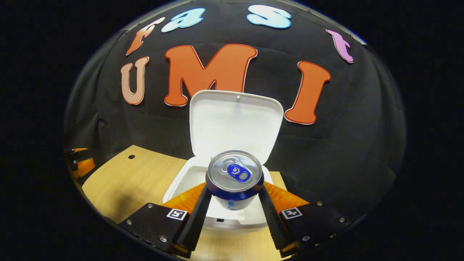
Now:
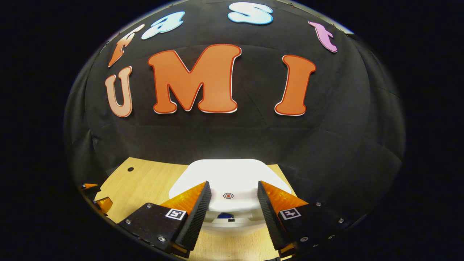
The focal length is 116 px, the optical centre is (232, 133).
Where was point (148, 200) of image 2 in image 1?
[142, 189]
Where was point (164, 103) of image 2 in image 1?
[175, 96]
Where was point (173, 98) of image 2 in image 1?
[185, 92]
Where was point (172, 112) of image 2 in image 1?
[182, 106]
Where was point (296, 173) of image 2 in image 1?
[296, 183]
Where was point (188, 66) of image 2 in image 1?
[203, 62]
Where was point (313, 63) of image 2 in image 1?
[328, 72]
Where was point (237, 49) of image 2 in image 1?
[253, 50]
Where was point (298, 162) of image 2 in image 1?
[300, 172]
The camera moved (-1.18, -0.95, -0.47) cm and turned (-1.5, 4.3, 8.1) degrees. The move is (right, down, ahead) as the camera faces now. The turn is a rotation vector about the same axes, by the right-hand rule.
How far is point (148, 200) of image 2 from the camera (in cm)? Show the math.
Same point in image 1: (142, 189)
Lens distortion: too large to triangulate
Depth ≈ 39.2 cm
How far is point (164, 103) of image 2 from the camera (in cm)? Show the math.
Same point in image 1: (175, 96)
Lens distortion: too large to triangulate
Depth ≈ 37.8 cm
